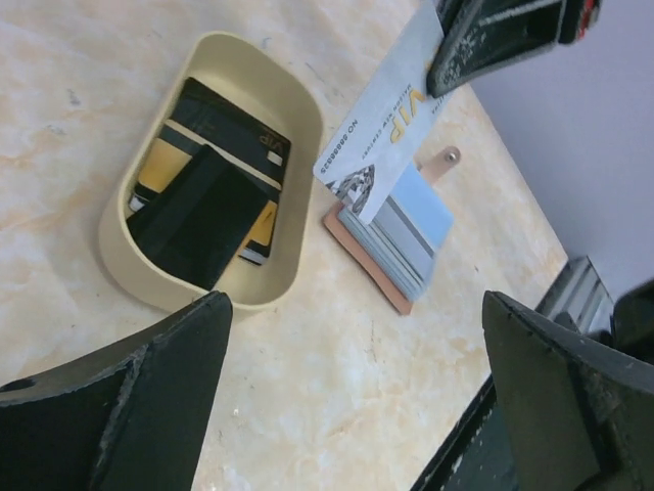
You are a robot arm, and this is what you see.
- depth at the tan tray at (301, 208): 29.0cm.
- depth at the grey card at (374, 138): 18.5cm.
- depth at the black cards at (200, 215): 26.2cm.
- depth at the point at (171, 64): 31.2cm.
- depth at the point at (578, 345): 9.5cm.
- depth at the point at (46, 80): 25.0cm.
